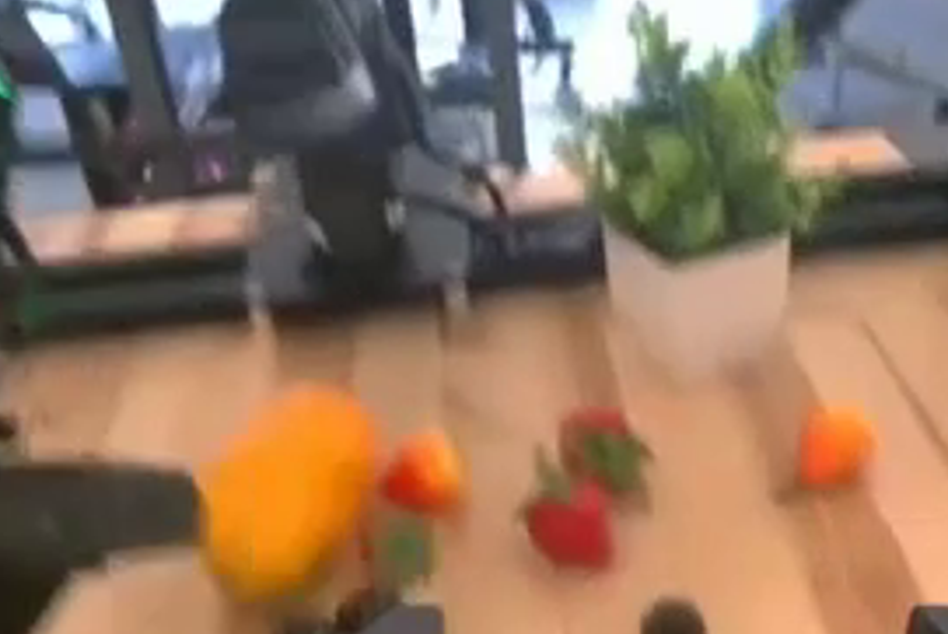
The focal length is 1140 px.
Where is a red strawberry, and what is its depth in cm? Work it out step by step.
Location: (564, 516)
Endpoints: (525, 504), (612, 533)
Apparent size = sqrt((612 - 525)^2 + (533 - 504)^2) = 92 px
Physical size: about 3.5 cm
Depth = focal length * physical size / apparent size = 1140 * 3.5 / 92 = 43.4 cm
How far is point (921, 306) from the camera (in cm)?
59.6
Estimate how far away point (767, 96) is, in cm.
47.3
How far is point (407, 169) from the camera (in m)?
0.62
